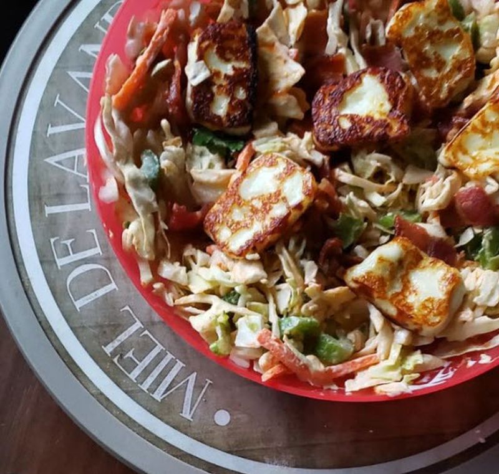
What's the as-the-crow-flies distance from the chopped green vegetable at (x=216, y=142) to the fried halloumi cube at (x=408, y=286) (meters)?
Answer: 0.093 meters
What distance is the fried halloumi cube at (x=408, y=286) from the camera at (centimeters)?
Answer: 43.8 centimeters
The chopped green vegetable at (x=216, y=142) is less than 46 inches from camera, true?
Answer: Yep
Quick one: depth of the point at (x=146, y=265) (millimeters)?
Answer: 449 millimeters
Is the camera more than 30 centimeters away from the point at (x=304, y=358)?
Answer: Yep
